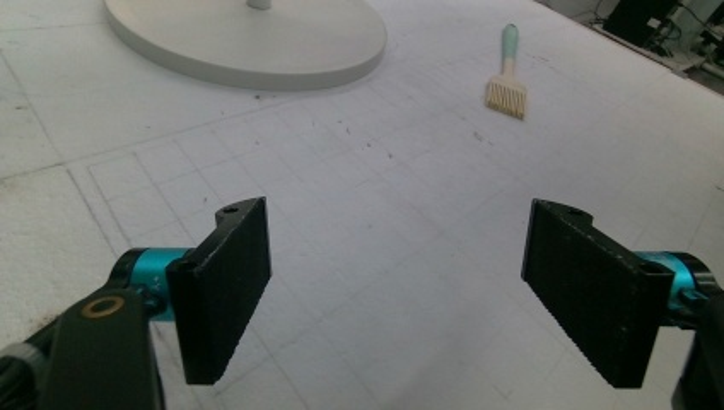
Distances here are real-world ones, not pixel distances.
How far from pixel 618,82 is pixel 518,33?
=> The distance is about 11.9 cm.
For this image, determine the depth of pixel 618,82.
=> Around 38.9 cm.
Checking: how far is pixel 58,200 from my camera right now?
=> Approximately 15.2 cm.
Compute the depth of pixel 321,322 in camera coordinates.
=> It's about 14.2 cm away.
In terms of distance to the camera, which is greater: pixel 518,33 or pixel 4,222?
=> Pixel 518,33 sits farther back.
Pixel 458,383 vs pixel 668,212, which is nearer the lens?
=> pixel 458,383
